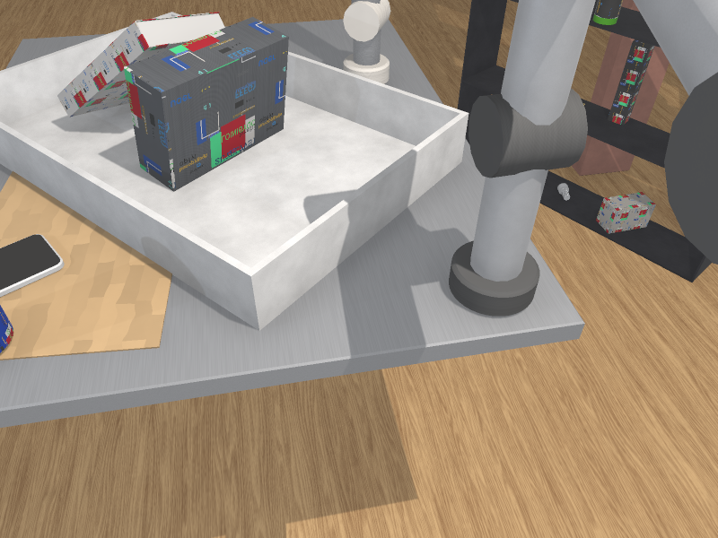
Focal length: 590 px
1. Work out how far the box at [207, 100] is from the camera's viewpoint.
Looks like 721 millimetres.
2. Work out how far the book at [126, 50] is from the camera's viewpoint.
Looks like 730 millimetres.
3. Work out how far the point at [123, 195] is from the camera's viewpoint.
Looks like 635 millimetres.
4. Work out how far the point at [264, 65] is from the camera's viewpoint.
Looks like 770 millimetres.
5. Work out how far the point at [352, 33] is from the camera's viewpoint.
Looks like 941 millimetres.
6. Work out how far the point at [634, 142] is from the camera's viewpoint.
Looks like 1564 millimetres.
7. Pick the nearer of the point at [511, 168] and the point at [7, 116].
the point at [511, 168]
8. Could you tell me how far apart the point at [264, 65] and the box at [207, 100] really are?
My estimate is 98 millimetres.
